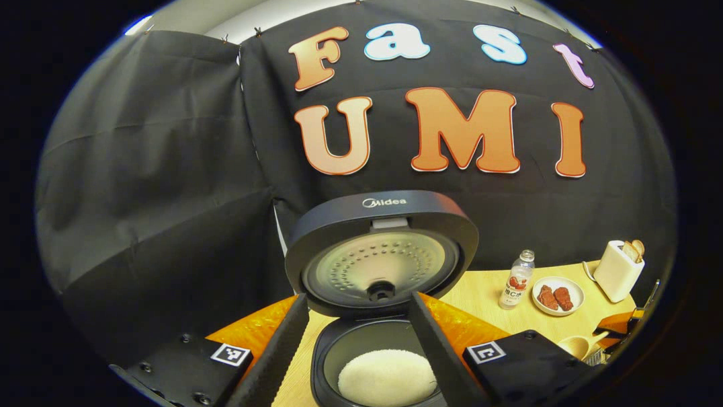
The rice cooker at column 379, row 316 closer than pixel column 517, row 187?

Yes.

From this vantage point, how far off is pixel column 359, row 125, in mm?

737

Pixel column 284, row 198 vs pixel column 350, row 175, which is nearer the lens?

pixel column 350, row 175

